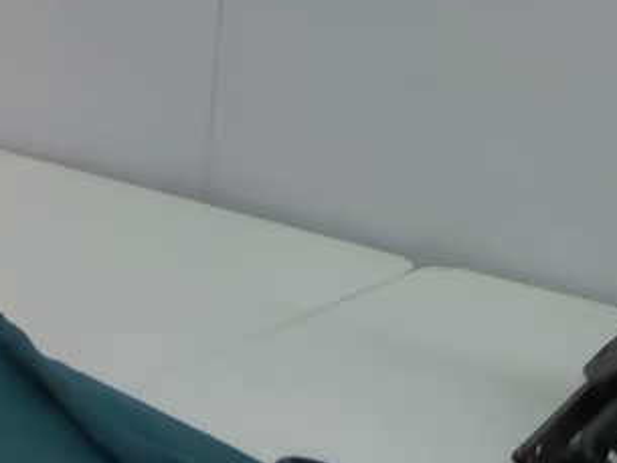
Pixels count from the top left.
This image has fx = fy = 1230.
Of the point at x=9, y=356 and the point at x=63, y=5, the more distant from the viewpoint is the point at x=63, y=5.
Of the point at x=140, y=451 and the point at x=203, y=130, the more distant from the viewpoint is the point at x=203, y=130.
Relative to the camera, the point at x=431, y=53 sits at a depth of 859 mm.
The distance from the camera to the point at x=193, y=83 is 957 mm.
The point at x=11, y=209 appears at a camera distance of 873 mm.
